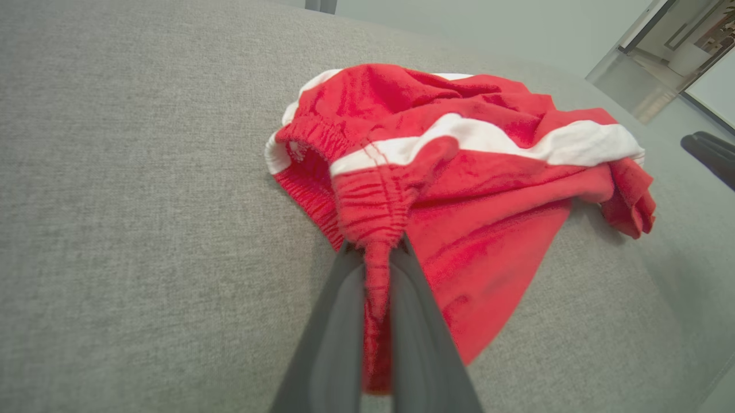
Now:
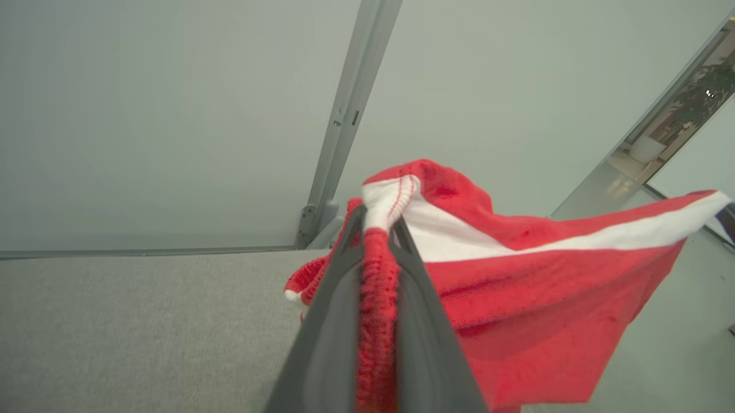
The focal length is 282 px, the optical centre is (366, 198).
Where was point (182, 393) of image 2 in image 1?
[134, 27]
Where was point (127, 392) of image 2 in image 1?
[63, 17]
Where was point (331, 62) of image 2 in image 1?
out of view
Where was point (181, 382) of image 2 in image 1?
[132, 21]
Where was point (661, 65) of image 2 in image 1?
out of view
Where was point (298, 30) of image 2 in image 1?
out of view
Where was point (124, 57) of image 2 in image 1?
out of view
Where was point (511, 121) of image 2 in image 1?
out of view
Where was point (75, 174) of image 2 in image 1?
out of view
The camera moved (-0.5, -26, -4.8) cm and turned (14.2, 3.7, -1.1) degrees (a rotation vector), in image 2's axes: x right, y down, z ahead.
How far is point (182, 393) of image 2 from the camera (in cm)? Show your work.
In image 1: (134, 27)
Lens distortion: too large to triangulate
Depth by eye ≈ 25.5 cm
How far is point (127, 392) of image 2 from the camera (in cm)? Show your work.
In image 1: (63, 17)
Lens distortion: too large to triangulate
Depth by eye ≈ 24.0 cm
